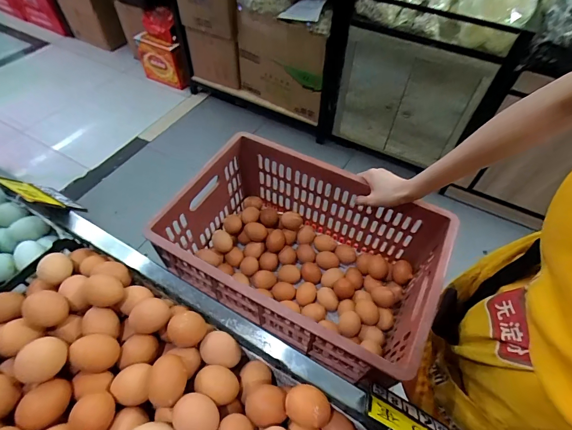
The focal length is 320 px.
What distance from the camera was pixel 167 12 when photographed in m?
2.044

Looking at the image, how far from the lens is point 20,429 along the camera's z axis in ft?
1.072

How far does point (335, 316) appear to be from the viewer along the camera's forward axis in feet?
2.271

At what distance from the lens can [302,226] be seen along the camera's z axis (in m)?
0.784

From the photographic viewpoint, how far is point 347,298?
2.233 feet

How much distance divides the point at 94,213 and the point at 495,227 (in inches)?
72.50

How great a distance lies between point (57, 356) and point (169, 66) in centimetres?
215.5

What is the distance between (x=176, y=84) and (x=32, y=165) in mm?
1031

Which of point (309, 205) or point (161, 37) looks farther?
point (161, 37)

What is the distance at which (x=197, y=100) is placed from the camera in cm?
218.0

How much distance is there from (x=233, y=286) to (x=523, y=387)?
0.382m

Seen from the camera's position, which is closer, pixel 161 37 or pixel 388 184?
pixel 388 184

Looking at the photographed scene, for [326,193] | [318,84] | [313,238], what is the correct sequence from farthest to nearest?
[318,84]
[313,238]
[326,193]

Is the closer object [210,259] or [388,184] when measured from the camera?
[388,184]

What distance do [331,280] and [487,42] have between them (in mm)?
1014

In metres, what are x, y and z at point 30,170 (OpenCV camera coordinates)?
(-1.392, -0.242, 1.744)

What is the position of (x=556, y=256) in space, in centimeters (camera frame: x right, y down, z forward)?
(22.3, 3.4, 26.4)

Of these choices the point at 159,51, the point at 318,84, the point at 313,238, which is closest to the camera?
the point at 313,238

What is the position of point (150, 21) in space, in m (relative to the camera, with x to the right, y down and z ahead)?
(-0.931, -1.325, 2.202)

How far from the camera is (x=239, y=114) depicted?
6.843 feet

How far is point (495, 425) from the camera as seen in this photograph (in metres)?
0.403

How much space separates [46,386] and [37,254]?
228mm

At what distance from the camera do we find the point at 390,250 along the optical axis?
700mm
